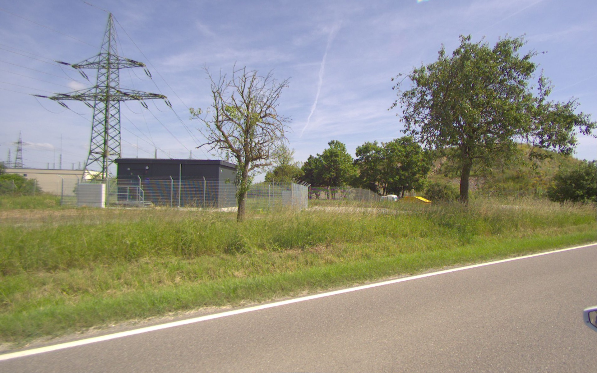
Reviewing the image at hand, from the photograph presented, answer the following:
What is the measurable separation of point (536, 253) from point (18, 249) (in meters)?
11.1

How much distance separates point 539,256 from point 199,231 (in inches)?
319

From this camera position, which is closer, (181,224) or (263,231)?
(181,224)

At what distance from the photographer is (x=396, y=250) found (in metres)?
8.16

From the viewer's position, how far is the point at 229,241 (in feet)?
23.0

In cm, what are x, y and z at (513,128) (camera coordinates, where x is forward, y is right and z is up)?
(1287, 893, 243)

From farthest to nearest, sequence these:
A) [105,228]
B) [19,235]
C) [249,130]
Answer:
[249,130]
[105,228]
[19,235]

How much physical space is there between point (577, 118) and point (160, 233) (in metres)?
15.5

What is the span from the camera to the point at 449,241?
31.4 ft

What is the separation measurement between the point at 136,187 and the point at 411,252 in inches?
830

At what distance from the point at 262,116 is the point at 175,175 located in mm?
19667

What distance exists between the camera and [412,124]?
499 inches

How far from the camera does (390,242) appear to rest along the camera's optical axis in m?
8.72

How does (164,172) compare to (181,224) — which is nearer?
(181,224)

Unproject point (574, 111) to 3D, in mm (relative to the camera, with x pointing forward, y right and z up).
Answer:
(12160, 10854, 2941)

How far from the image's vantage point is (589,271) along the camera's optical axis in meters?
5.98

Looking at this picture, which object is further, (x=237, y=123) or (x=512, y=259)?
(x=237, y=123)

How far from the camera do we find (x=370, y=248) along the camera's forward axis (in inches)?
319

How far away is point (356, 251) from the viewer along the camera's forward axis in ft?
24.7

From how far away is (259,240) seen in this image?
24.6ft

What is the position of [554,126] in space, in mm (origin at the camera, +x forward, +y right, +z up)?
(11763, 9749, 2287)

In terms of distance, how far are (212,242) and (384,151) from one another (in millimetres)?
48132

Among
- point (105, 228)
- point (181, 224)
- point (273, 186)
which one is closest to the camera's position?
point (105, 228)
